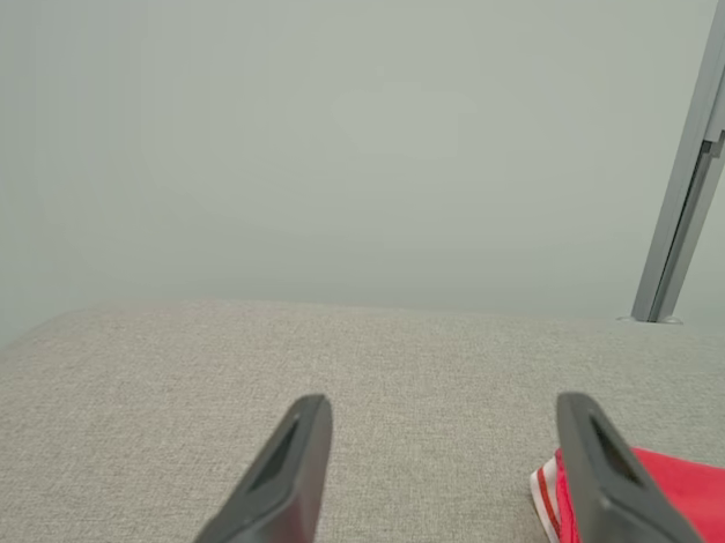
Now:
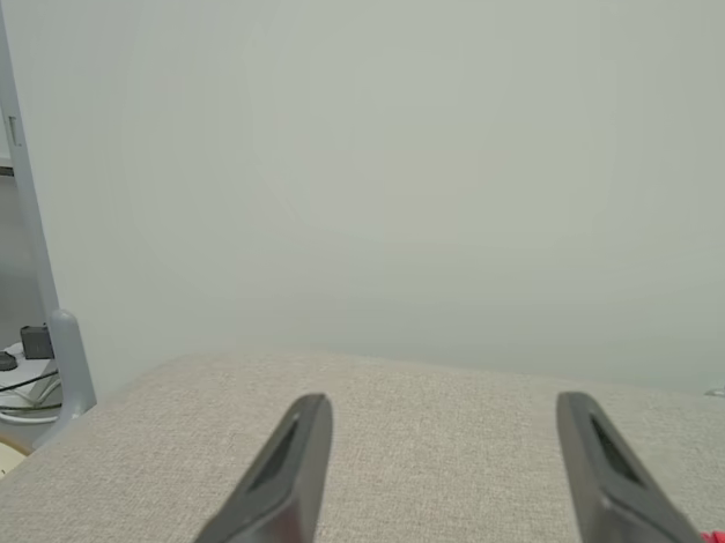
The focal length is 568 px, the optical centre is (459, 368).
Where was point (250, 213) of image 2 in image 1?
[137, 157]
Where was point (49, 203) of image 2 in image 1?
out of view
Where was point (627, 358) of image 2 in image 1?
[539, 291]
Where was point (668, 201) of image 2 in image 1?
[569, 131]
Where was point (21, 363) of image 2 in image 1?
out of view
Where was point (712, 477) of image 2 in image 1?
[599, 391]
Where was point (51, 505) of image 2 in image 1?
out of view
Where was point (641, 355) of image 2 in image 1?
[552, 287]
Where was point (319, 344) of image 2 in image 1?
[227, 295]
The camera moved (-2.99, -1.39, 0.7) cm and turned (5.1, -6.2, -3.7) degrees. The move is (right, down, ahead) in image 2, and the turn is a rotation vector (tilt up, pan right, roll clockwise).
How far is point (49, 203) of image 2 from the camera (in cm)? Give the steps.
Same point in image 1: out of view, so can't triangulate
Depth by eye ≈ 75.2 cm
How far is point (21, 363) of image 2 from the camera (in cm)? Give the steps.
Same point in image 1: out of view, so can't triangulate
Depth by eye ≈ 114.6 cm
